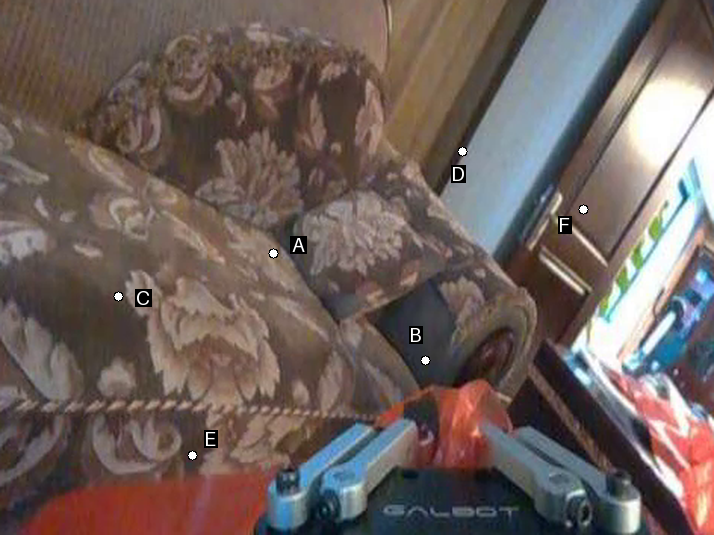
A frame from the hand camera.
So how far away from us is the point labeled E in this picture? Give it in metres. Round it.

~0.8 meters

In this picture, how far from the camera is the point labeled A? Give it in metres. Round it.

~1.4 meters

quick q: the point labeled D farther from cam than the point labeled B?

yes

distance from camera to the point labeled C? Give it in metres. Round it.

~0.8 meters

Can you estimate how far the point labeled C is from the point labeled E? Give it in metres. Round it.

~0.2 meters

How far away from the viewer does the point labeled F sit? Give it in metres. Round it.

~2.4 meters

